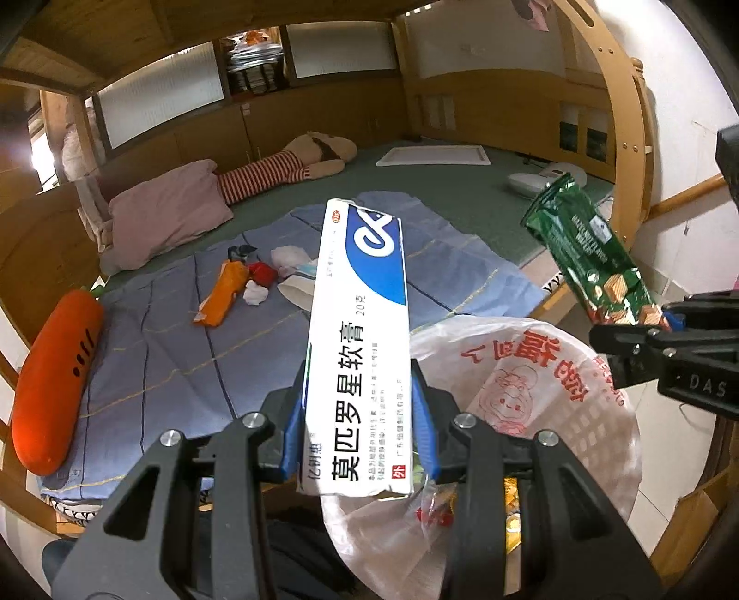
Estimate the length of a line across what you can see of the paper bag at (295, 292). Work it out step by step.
Physical size ≈ 4.5 cm
Endpoints: (293, 304), (300, 276)
Size in pixels = sqrt((300 - 293)^2 + (304 - 276)^2) = 29 px
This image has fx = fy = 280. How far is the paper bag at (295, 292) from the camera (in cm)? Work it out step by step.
Distance = focal length * physical size / size in pixels = 280 * 4.5 / 29 = 43.4 cm
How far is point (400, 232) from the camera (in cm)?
14.4
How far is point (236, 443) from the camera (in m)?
0.065
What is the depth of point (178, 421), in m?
0.304
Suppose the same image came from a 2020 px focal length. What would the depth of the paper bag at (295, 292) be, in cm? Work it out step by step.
Distance = focal length * physical size / size in pixels = 2020 * 4.5 / 29 = 313.4 cm
